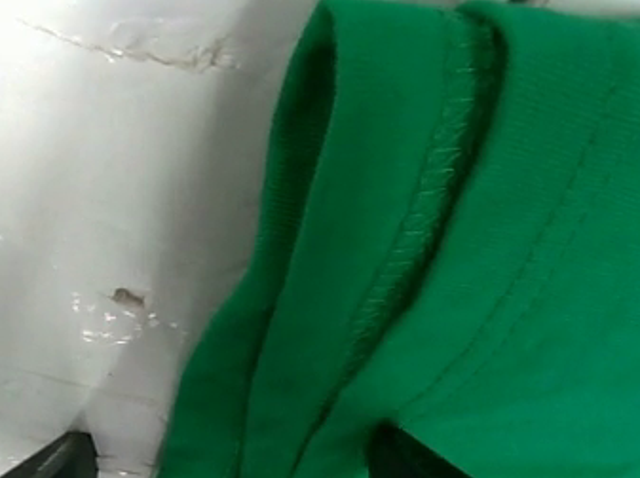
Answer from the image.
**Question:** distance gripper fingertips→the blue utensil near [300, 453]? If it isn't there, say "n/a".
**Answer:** n/a

